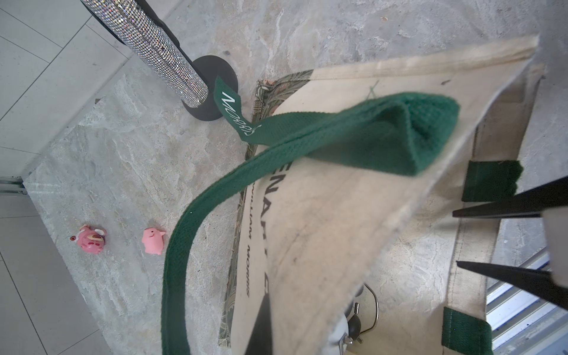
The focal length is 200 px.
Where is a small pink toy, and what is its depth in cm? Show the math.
Position in the image: (153, 241)
Edges: (151, 253), (155, 228)
Size in the image = sqrt((155 - 151)^2 + (253 - 228)^2) = 25 px
Real size: about 4.3 cm
Depth = focal length * real size / size in the image = 200 * 4.3 / 25 = 34.4 cm
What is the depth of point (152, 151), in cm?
38.9
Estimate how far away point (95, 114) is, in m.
0.415
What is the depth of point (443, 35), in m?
0.316
